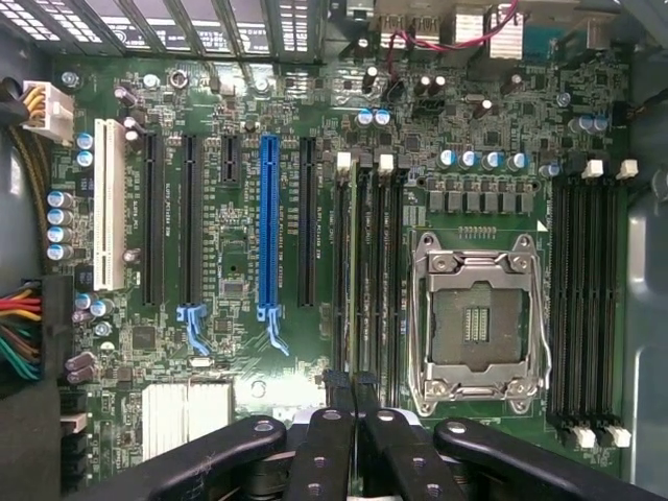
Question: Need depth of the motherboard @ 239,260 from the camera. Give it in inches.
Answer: 9 inches

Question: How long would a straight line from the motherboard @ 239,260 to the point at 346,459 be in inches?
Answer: 6 inches

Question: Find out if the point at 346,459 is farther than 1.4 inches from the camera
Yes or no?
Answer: yes

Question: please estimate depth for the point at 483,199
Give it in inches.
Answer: 9 inches

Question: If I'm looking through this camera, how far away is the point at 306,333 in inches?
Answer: 9 inches

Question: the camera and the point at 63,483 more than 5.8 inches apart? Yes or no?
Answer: yes

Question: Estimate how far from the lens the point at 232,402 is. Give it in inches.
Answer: 9 inches

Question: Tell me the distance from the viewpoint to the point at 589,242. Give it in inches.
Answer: 9 inches

